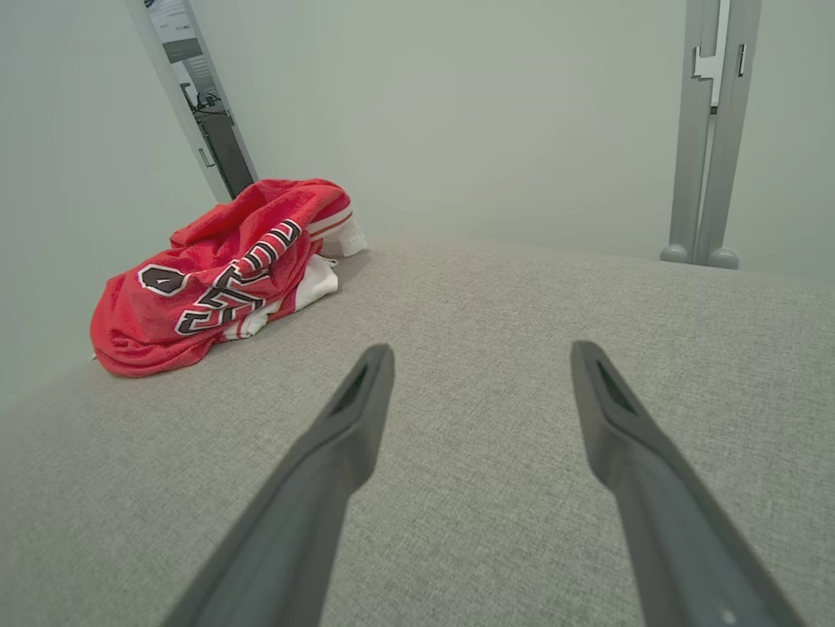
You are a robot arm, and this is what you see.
- Find the garment. Give the pixel, then the depth in inches.
- 215,272, 13 in
